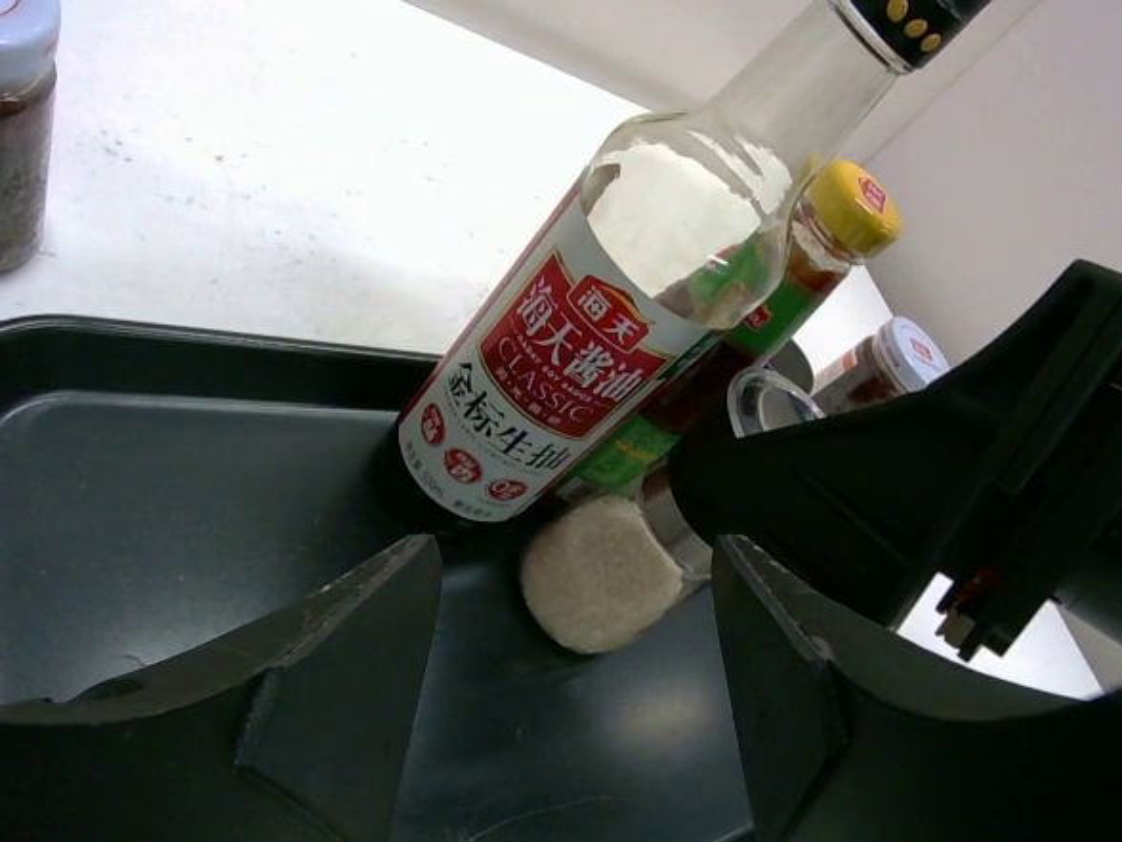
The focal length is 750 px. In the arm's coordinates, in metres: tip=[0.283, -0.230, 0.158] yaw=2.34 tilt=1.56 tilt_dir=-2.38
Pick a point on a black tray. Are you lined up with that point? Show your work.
Black tray: pixel (184, 468)
Going straight down, the gripper lands at: (325, 748)
Error right in the picture ≈ -0.071 m
Error up in the picture ≈ 0.082 m
Picture right, in the arm's axes = (cos(yaw), sin(yaw)) = (cos(2.34), sin(2.34)) = (-0.696, 0.718)
Picture up, in the arm's axes = (-sin(yaw), cos(yaw)) = (-0.718, -0.696)
Move = error right × picture right + error up × picture up = -0.071 × (-0.696, 0.718) + 0.082 × (-0.718, -0.696) = (-0.009, -0.108) m
Target = tip + move = (0.283, -0.230) + (-0.009, -0.108) = (0.274, -0.338) m
Distance to move = √((-0.009)² + (-0.108)²) = 0.108 m
Lined up (within 0.02 m)? 0.108 ≥ 0.02, so no
